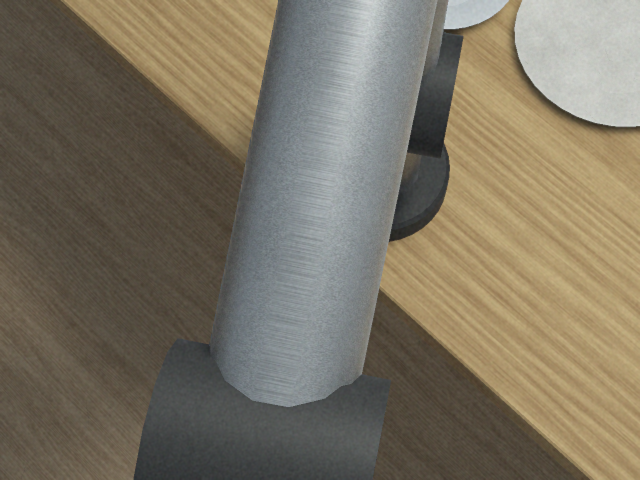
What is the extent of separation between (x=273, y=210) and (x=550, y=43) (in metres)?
0.775

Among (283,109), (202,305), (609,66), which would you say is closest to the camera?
(283,109)

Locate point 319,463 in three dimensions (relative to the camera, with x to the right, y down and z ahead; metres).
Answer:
(0.000, 0.111, 0.640)

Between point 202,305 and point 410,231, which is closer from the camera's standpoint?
point 410,231

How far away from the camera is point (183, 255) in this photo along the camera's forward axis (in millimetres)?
1940

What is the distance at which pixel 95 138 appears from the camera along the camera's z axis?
2.022m

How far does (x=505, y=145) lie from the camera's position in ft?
4.315

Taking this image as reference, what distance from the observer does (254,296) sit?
65.9cm

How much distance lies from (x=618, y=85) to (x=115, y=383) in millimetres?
876

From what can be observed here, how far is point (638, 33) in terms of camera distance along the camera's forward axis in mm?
1368

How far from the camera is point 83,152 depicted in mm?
2012

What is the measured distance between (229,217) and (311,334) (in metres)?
1.323

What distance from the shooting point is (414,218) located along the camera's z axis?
124.3 centimetres

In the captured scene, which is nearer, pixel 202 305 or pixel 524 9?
pixel 524 9

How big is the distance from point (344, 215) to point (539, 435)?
1.987 ft

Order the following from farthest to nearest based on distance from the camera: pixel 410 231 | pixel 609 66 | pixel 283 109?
pixel 609 66
pixel 410 231
pixel 283 109

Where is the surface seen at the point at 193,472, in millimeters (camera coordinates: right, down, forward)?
(-63, 116, 644)

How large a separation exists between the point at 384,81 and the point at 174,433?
0.680 ft

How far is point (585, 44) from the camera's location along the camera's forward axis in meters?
1.362

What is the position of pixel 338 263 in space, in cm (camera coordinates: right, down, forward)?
(0.9, 1.2, 65.6)

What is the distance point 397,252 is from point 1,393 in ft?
2.683

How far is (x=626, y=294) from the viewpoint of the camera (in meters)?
1.248
